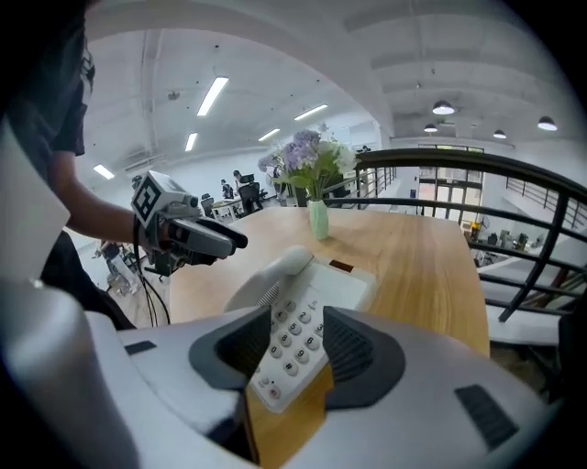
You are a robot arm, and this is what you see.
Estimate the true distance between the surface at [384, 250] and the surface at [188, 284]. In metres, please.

0.583

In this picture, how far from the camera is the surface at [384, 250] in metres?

0.321

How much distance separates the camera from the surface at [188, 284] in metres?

0.363

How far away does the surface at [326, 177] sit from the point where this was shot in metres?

0.355

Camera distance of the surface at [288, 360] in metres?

0.128

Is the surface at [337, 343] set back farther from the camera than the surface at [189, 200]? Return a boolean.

False

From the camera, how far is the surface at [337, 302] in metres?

0.163

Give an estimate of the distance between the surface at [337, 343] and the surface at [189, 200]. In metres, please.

0.295

